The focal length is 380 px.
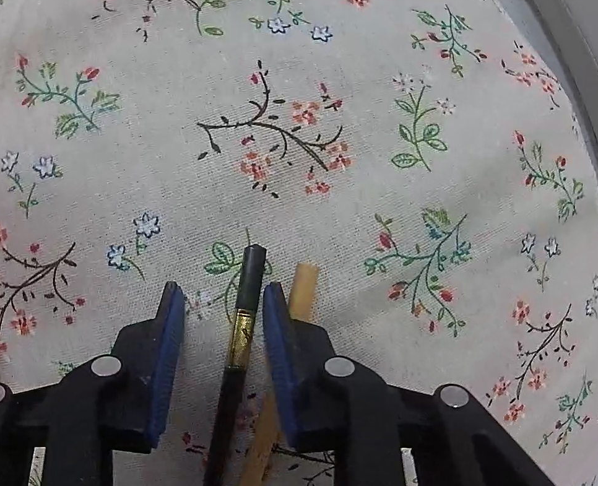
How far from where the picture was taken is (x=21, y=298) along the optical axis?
112 mm

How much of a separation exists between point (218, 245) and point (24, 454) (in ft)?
0.29

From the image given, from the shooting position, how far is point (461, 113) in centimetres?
14.7

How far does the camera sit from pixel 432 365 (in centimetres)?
13.5

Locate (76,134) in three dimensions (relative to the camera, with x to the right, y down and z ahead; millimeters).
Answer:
(-81, -40, 120)

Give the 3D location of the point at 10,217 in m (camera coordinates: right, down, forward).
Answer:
(-0.107, -0.007, 0.113)

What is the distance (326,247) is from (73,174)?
9.5 centimetres

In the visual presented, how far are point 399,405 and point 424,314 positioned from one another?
6.1 centimetres

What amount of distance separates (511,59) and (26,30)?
23.5 cm

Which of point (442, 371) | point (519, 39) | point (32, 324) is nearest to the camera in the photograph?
point (32, 324)

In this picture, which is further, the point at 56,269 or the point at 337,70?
the point at 337,70

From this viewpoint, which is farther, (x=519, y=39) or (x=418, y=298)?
(x=519, y=39)

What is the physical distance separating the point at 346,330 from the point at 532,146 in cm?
11.9

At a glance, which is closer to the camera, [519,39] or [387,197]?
[387,197]

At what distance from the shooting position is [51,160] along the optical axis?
11.8cm

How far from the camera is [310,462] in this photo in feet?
0.40

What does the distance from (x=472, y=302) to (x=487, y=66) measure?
10.9 cm

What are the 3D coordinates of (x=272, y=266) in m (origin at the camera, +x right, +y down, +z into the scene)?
(-0.009, 0.008, 0.127)

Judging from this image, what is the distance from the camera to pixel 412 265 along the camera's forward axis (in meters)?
0.14

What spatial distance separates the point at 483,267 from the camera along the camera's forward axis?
0.464 ft

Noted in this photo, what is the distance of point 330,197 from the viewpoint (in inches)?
5.26

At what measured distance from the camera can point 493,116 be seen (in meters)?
0.15

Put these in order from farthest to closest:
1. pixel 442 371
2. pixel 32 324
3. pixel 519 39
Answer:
pixel 519 39 → pixel 442 371 → pixel 32 324
